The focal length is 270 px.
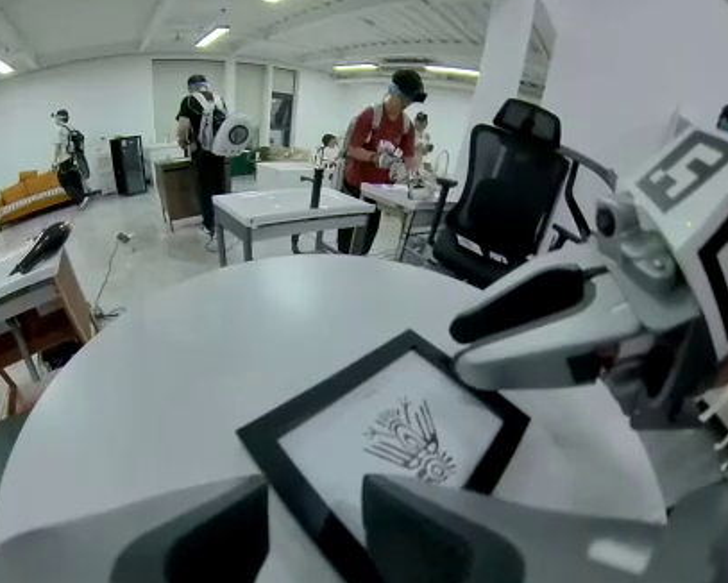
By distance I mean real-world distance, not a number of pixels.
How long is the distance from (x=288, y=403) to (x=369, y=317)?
0.127 m

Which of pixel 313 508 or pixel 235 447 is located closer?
pixel 313 508

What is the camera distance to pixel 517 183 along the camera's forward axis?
4.344ft

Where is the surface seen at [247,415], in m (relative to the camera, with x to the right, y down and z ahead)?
(-0.071, 0.076, 0.144)

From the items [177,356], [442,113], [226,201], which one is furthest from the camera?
[442,113]

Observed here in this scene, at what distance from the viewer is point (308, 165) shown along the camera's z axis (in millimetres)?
3813

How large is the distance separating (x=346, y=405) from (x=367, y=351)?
0.067 meters

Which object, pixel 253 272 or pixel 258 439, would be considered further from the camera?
pixel 253 272

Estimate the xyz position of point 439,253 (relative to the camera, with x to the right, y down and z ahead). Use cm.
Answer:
(31.9, -16.6, 116.9)

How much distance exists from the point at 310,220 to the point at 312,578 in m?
1.194

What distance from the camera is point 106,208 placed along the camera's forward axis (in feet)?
9.664

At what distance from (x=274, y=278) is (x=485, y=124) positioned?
5.122 ft

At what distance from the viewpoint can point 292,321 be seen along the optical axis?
0.230m

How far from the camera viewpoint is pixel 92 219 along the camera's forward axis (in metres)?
2.567

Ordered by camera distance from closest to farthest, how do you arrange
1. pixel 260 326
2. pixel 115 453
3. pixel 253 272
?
pixel 115 453 < pixel 260 326 < pixel 253 272

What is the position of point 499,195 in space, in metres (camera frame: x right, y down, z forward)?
(0.700, -0.501, 1.359)

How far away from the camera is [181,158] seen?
2.448 m

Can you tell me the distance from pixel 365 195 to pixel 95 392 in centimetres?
194.0

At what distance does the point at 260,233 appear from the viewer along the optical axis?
100.6cm

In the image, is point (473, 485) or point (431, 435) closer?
point (473, 485)

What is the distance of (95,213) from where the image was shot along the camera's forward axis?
8.972 ft

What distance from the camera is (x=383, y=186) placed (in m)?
1.929

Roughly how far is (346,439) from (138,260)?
272.2 centimetres
